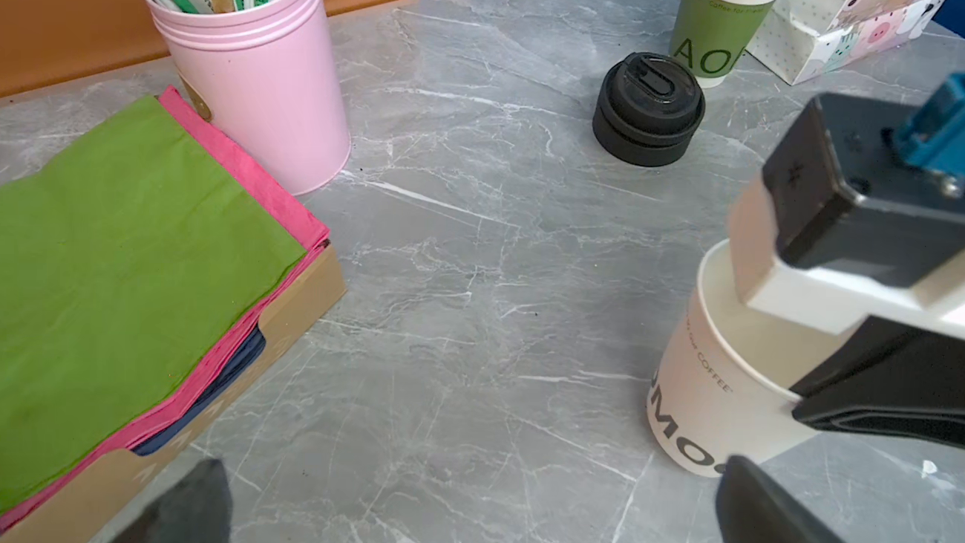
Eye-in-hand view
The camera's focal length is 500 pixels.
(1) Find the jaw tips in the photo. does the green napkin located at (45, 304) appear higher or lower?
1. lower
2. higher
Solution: 2
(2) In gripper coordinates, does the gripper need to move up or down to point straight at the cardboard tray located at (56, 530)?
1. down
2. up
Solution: 1
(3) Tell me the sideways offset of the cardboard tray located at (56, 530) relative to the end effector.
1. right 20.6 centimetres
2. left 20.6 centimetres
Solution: 2
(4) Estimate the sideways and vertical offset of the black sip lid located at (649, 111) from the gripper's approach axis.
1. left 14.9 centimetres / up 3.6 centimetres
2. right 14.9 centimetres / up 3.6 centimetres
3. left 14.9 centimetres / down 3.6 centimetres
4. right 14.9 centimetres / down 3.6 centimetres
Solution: 4
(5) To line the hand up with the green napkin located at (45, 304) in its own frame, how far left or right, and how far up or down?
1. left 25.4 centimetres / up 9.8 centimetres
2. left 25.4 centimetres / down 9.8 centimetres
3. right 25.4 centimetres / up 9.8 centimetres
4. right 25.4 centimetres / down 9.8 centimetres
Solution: 2
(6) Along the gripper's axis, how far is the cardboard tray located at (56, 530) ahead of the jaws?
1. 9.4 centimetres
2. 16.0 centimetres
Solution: 1
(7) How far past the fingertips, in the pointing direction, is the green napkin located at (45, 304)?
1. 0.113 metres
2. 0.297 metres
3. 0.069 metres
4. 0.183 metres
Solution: 4
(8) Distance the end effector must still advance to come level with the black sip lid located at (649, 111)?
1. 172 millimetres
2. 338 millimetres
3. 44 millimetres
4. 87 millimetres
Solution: 2
